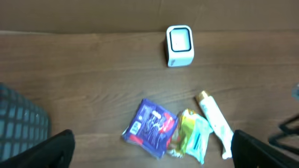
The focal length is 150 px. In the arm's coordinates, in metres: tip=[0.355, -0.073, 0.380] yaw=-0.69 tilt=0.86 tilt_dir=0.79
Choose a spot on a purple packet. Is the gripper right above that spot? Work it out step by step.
Purple packet: at (151, 127)
Spot straight below the gripper: (136, 145)
Gap right in the picture ≈ 0.040 m
Gap up in the picture ≈ 0.047 m
Picture right, in the arm's axes = (cos(yaw), sin(yaw)) = (cos(-0.69), sin(-0.69)) = (0.771, -0.637)
Picture up, in the arm's axes = (-sin(yaw), cos(yaw)) = (0.637, 0.771)
Move = gap right * picture right + gap up * picture up = 0.040 * (0.771, -0.637) + 0.047 * (0.637, 0.771) = (0.061, 0.011) m
Goal = tip + move = (0.355, -0.073) + (0.061, 0.011) = (0.416, -0.062) m
Distance to move = sqrt(0.061^2 + 0.011^2) = 0.062 m
Lined up (within 0.02 m)? 0.062 >= 0.02, so no
